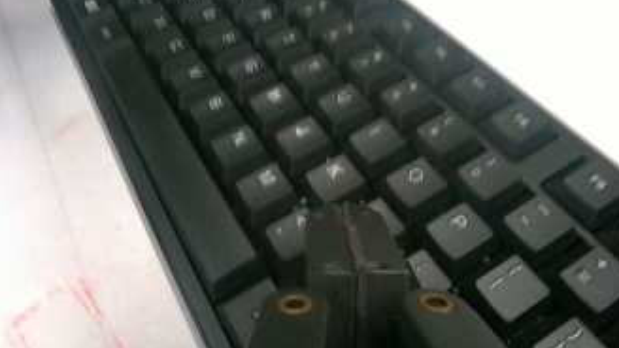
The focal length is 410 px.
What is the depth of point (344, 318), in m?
0.076
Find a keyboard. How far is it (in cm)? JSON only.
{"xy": [293, 99], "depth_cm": 14.0}
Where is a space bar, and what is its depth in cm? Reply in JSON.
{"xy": [219, 248], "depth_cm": 11.6}
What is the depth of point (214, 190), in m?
0.126
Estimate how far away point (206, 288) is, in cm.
11.4
